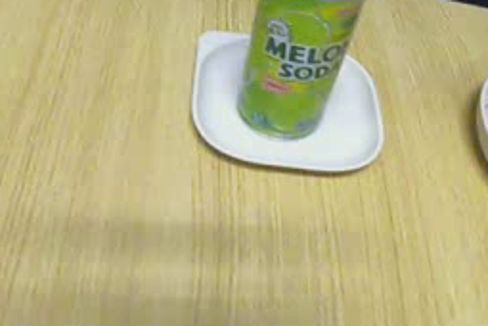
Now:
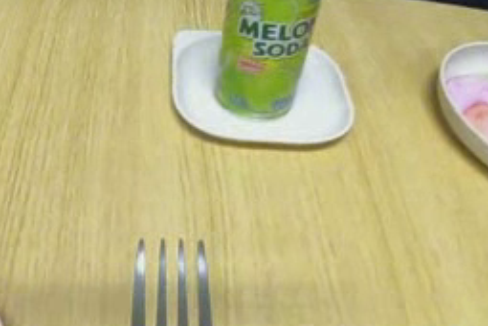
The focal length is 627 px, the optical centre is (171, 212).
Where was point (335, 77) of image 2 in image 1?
[368, 95]
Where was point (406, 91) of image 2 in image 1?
[443, 112]
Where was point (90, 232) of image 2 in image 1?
[94, 256]
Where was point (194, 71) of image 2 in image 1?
[217, 82]
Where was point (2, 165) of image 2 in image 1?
[8, 177]
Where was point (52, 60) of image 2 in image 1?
[71, 58]
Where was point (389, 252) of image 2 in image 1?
[400, 295]
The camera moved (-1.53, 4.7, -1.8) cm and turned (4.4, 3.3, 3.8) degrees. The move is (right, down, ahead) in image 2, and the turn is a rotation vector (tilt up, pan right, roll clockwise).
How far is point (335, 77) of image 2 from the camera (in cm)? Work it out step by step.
Same point in image 1: (368, 95)
Lens distortion: too large to triangulate
Estimated depth ≈ 47.8 cm
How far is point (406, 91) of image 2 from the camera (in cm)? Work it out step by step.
Same point in image 1: (443, 112)
Lens distortion: too large to triangulate
Estimated depth ≈ 48.5 cm
